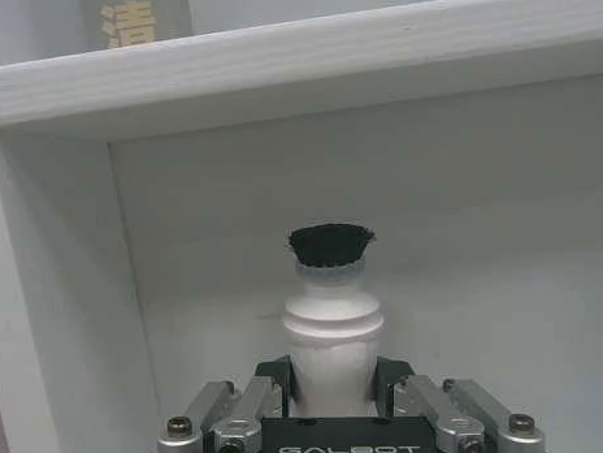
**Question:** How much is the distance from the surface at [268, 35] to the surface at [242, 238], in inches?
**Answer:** Approx. 4 in.

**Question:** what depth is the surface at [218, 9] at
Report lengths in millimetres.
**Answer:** Approx. 220 mm.

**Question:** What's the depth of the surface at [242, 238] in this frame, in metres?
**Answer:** Approx. 0.23 m.

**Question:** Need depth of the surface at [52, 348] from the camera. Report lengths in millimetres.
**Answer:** Approx. 162 mm.

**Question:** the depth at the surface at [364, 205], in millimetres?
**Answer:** Approx. 231 mm.

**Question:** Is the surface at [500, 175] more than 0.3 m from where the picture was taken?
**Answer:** No.

